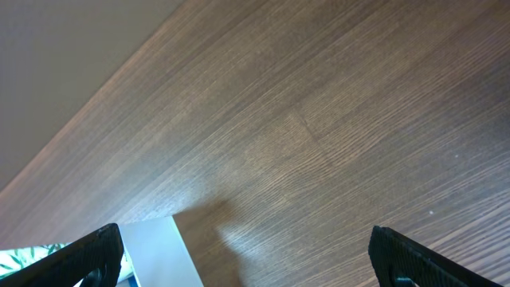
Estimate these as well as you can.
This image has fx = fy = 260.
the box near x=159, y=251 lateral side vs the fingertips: left
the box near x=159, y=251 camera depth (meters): 0.335
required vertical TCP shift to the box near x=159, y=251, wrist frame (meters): down 0.197
